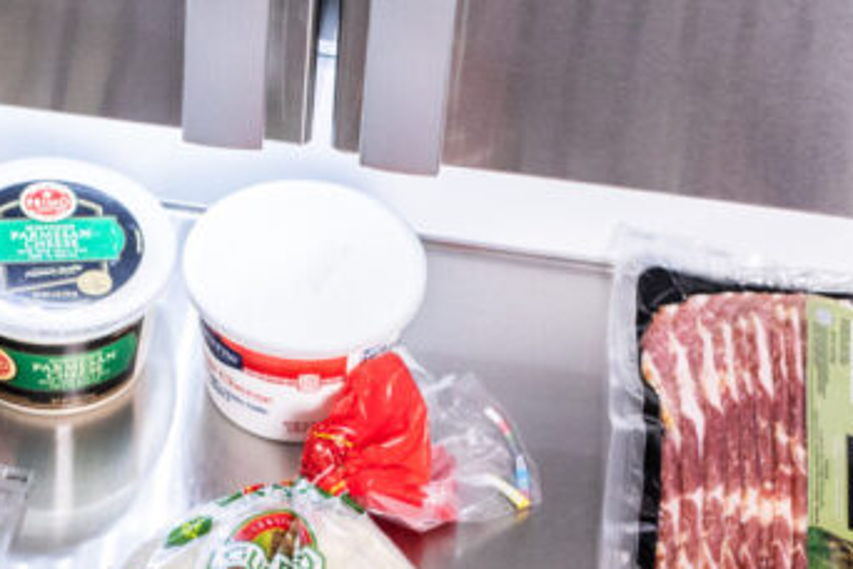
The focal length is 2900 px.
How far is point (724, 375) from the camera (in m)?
1.308
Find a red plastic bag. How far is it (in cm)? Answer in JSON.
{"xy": [380, 445], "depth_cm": 126.8}
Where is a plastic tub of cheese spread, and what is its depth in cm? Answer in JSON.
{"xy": [298, 295], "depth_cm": 128.5}
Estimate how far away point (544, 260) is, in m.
1.371
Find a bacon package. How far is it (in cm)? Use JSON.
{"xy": [771, 480], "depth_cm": 127.8}
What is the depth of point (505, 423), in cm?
131.2
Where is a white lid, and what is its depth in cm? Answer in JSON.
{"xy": [56, 210], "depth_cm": 129.5}
